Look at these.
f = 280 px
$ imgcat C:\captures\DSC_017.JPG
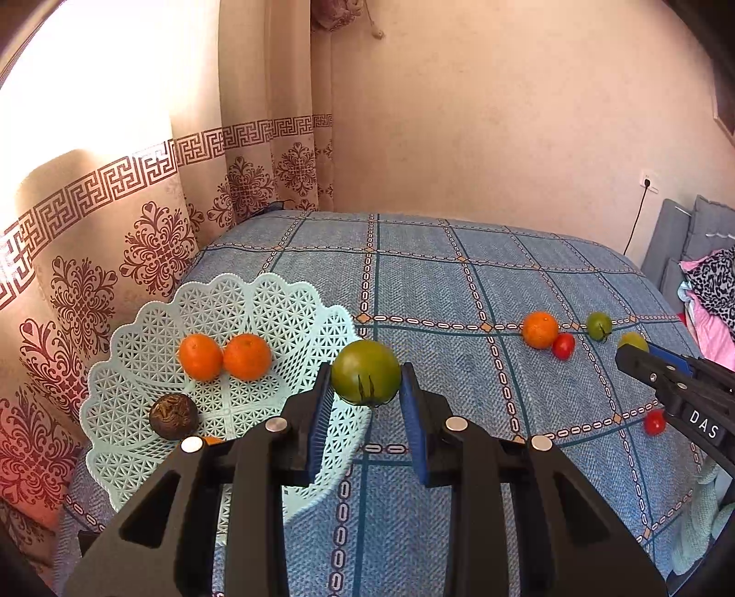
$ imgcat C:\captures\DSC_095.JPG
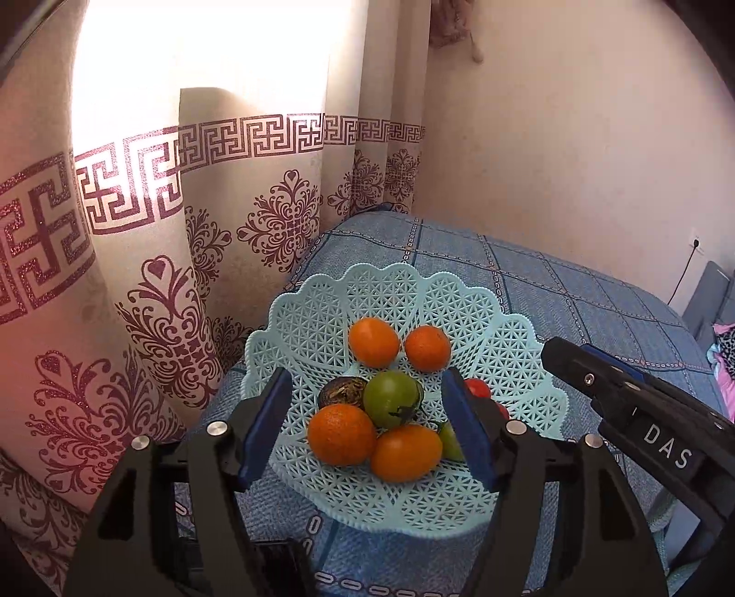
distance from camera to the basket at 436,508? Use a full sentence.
The basket at 436,508 has a depth from the camera of 4.6 inches.
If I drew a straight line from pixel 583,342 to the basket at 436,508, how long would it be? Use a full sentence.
The 3D distance between pixel 583,342 and the basket at 436,508 comes to 11.5 inches.
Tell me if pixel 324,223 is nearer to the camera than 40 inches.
Yes
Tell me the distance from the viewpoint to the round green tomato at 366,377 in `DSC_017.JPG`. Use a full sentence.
The z-distance from the camera to the round green tomato at 366,377 in `DSC_017.JPG` is 4.1 inches.
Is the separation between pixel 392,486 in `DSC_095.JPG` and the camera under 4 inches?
No
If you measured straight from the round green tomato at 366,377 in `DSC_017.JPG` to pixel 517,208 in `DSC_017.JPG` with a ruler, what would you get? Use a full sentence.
The straight-line distance between the round green tomato at 366,377 in `DSC_017.JPG` and pixel 517,208 in `DSC_017.JPG` is 46.5 inches.
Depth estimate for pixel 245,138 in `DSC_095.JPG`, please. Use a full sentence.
Pixel 245,138 in `DSC_095.JPG` has a depth from the camera of 10.1 inches.
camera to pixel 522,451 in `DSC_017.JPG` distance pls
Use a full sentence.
The camera sees pixel 522,451 in `DSC_017.JPG` at a depth of 2.5 inches.
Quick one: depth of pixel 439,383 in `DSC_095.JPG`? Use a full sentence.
Along the camera's viewing axis, pixel 439,383 in `DSC_095.JPG` is 8.6 inches out.
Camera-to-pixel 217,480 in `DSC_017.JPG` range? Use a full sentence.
In camera coordinates, pixel 217,480 in `DSC_017.JPG` has a depth of 2.4 inches.
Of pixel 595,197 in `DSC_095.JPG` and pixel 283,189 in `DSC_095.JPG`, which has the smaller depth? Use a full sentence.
Pixel 595,197 in `DSC_095.JPG` and pixel 283,189 in `DSC_095.JPG` differ in depth, and the closer of them is pixel 283,189 in `DSC_095.JPG`.
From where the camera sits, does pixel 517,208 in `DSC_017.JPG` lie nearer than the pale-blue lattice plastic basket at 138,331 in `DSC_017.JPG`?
No
